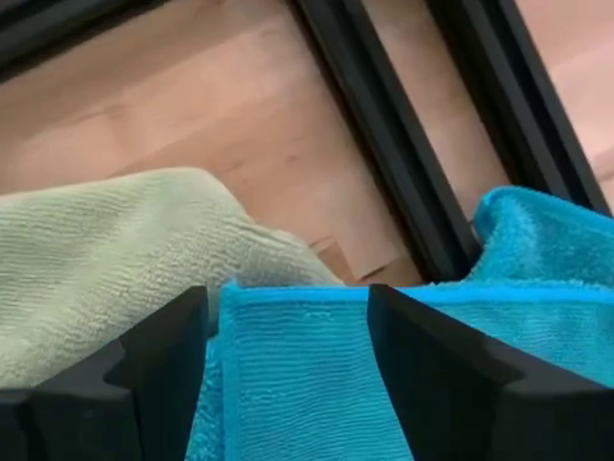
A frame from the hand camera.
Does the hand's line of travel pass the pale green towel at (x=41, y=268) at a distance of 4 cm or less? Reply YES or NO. NO
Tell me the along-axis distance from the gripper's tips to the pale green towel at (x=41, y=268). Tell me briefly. 3.8 cm from the fingertips.
